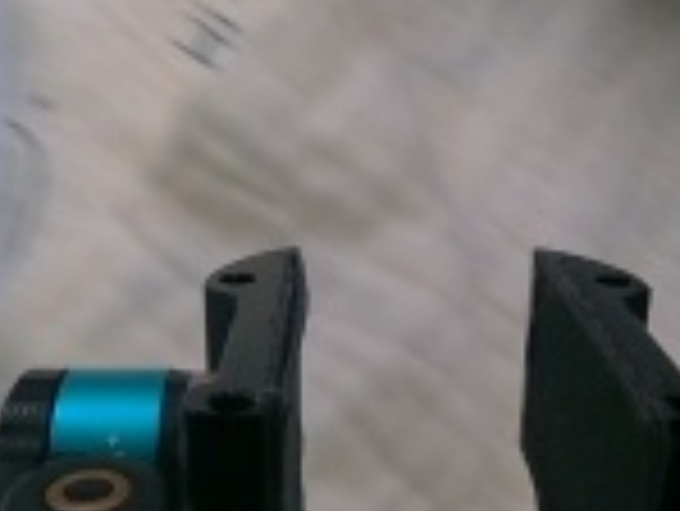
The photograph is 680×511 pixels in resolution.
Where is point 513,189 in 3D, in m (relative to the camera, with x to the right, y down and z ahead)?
(0.032, -0.012, 0.186)

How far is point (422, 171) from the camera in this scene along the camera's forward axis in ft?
0.608

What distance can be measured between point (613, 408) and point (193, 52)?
134mm

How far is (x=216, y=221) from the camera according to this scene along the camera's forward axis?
174 mm

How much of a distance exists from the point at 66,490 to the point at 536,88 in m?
0.151

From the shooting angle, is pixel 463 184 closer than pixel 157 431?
No

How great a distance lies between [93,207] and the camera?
172 millimetres

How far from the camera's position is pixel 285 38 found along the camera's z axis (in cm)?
19.9

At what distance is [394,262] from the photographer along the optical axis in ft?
0.570

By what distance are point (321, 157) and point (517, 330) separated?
48 mm

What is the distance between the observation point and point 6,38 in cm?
19.0

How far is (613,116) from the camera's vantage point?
198 millimetres

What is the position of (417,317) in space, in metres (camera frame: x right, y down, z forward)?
(0.013, 0.011, 0.168)

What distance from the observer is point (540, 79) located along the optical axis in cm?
20.1

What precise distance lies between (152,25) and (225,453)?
0.456 feet

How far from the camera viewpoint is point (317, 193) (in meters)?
0.180

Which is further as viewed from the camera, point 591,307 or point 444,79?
point 444,79

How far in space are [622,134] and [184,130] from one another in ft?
0.279

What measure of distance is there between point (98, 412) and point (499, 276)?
0.345 feet

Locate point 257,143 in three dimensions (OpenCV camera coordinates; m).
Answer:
(-0.015, -0.021, 0.184)
